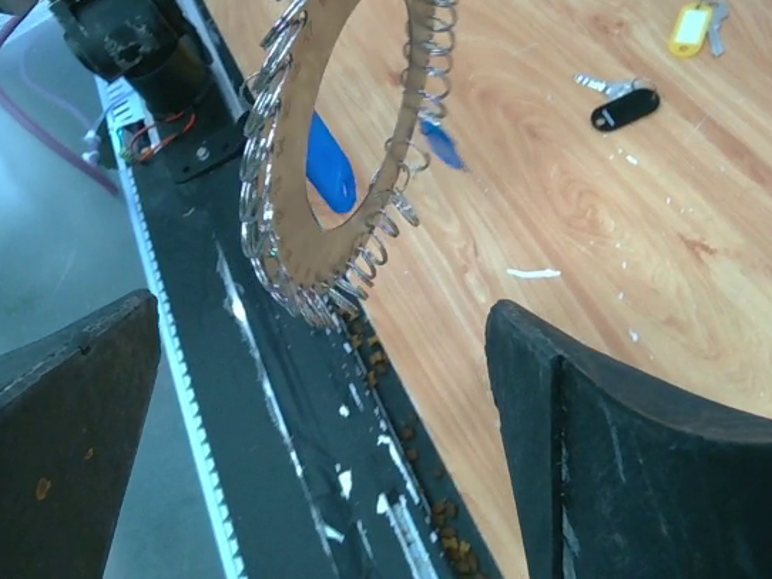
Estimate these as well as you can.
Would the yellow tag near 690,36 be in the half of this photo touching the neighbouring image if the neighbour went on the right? Yes
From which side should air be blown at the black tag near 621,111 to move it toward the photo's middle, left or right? Right
